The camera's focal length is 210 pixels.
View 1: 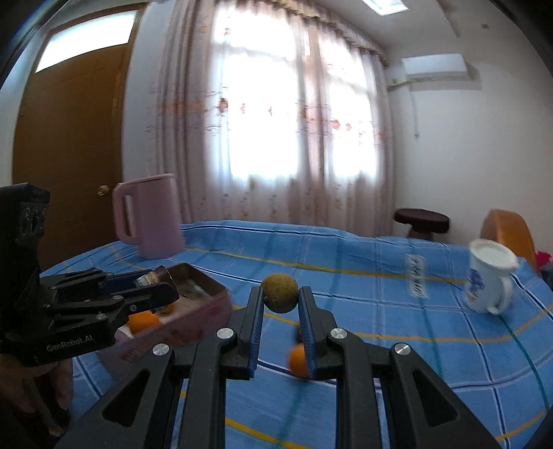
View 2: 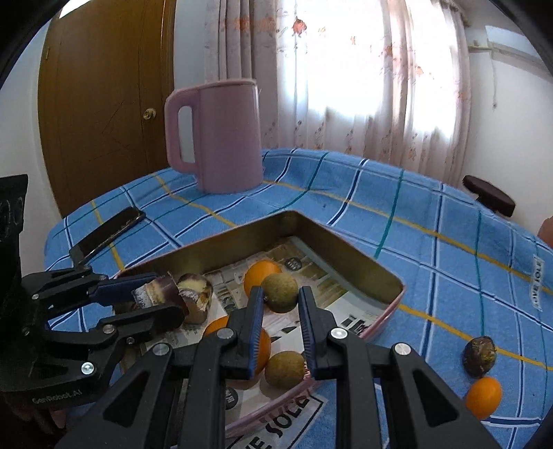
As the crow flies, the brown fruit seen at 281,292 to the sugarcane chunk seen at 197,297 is 7 cm.
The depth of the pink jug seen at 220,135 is 33 cm.
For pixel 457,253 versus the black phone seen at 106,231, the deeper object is the black phone seen at 106,231.
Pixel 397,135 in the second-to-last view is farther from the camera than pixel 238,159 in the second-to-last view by 83 cm.
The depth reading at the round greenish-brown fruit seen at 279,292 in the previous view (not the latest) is 12 cm.
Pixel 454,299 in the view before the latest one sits 26 cm from the camera.
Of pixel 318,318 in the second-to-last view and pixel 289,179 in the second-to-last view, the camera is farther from pixel 289,179 in the second-to-last view.
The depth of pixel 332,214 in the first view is 174 cm.
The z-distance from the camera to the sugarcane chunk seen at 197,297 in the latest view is 15 cm.
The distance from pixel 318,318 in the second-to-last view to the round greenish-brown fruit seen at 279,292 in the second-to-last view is 4 cm.
